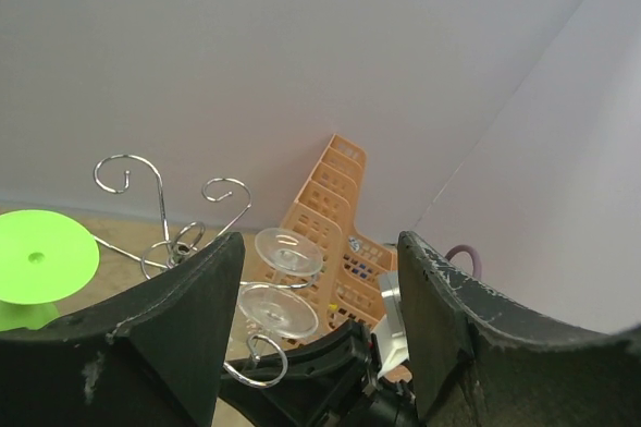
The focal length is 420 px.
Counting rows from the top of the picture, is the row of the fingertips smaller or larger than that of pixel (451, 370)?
smaller
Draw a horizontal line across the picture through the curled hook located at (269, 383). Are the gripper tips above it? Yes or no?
yes
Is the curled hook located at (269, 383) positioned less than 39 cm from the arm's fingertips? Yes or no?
yes
